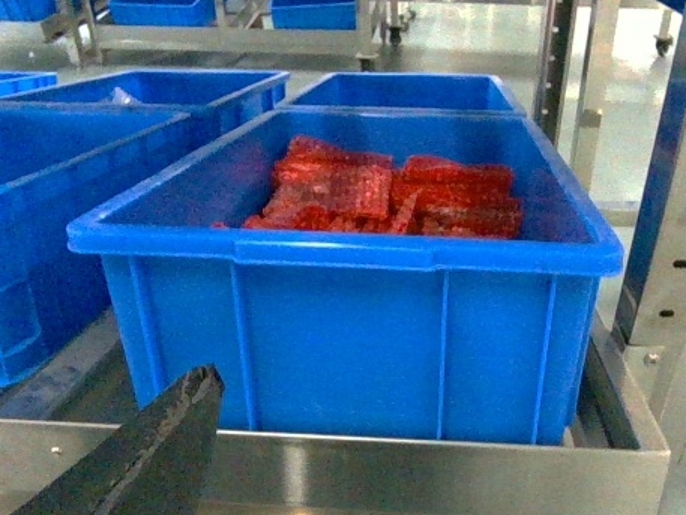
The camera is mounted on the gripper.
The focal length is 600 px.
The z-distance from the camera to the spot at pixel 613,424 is 18 inches.
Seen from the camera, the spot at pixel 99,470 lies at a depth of 3 inches.
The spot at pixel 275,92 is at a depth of 47 inches.
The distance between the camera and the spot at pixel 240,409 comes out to 18 inches.
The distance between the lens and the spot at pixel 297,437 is 17 inches.
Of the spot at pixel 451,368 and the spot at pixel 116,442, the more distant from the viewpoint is the spot at pixel 451,368.
